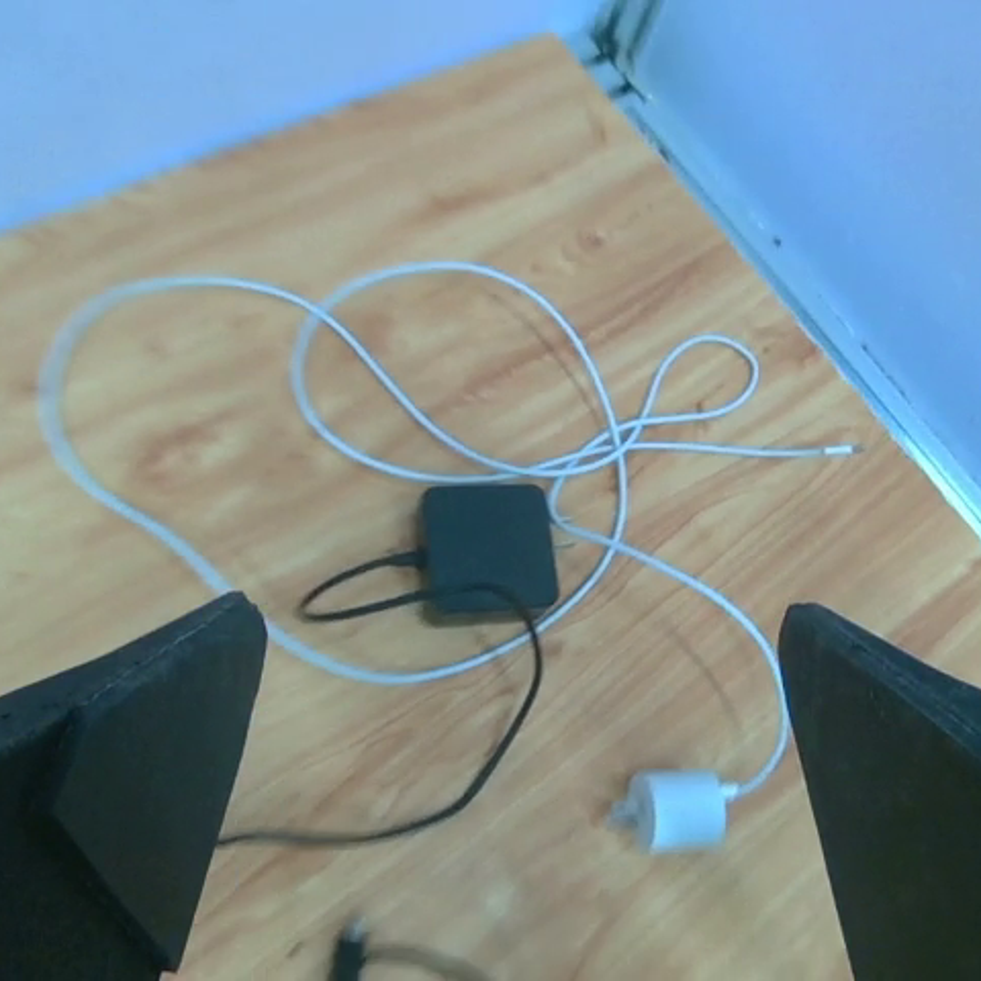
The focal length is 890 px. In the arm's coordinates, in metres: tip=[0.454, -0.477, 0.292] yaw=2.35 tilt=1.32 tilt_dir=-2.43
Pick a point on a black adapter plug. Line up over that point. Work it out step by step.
Black adapter plug: at (487, 548)
Spot straight below the gripper: (380, 798)
Offset right in the image ~ 0.038 m
Offset up in the image ~ 0.111 m
Image right, in the arm's axes = (cos(yaw), sin(yaw)) = (cos(2.35), sin(2.35)) = (-0.703, 0.711)
Image up, in the arm's axes = (-sin(yaw), cos(yaw)) = (-0.711, -0.703)
Move = offset right * image right + offset up * image up = 0.038 * (-0.703, 0.711) + 0.111 * (-0.711, -0.703) = (-0.106, -0.051) m
Target = tip + move = (0.454, -0.477) + (-0.106, -0.051) = (0.348, -0.528) m
Length of the move = sqrt((-0.106)**2 + (-0.051)**2) = 0.118 m
Lined up before moving (within 0.02 m)? 0.118 >= 0.02, so no
